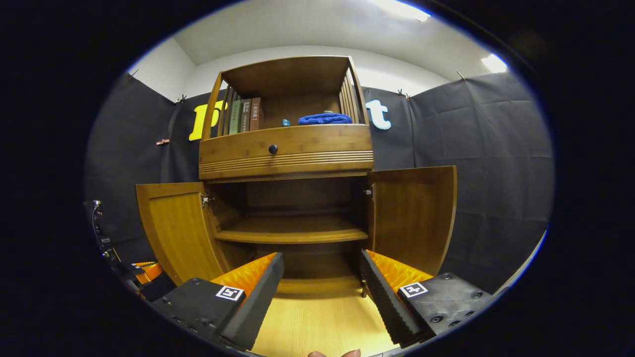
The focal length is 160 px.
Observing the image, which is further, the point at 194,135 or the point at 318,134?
the point at 194,135

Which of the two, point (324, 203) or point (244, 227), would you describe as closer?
point (244, 227)

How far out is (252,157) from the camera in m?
0.423

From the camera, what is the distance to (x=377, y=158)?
102.9cm

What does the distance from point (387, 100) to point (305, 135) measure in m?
1.069

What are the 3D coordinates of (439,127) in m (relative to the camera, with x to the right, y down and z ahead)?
(0.868, -0.445, 0.830)

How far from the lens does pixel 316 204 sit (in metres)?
0.827

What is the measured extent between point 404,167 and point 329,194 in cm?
66.0

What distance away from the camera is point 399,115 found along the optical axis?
3.499ft

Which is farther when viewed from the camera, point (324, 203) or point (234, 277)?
point (324, 203)

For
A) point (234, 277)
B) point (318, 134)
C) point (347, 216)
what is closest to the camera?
point (234, 277)

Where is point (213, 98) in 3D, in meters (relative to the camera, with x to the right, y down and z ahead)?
(-0.391, -0.354, 0.413)

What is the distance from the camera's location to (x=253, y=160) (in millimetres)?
422

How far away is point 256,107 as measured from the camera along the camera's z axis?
0.618 metres

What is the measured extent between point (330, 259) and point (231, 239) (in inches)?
21.81

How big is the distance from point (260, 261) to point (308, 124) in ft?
1.616

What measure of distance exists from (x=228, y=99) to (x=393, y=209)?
2.773 feet

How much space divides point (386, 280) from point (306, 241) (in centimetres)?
41.0

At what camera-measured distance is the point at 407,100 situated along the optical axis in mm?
1088

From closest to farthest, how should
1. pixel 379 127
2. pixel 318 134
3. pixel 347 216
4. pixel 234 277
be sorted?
pixel 234 277 → pixel 318 134 → pixel 347 216 → pixel 379 127

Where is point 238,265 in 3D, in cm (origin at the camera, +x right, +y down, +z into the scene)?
(-35.0, 41.2, 54.7)

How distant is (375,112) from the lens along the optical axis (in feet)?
3.357

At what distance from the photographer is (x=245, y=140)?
421 millimetres
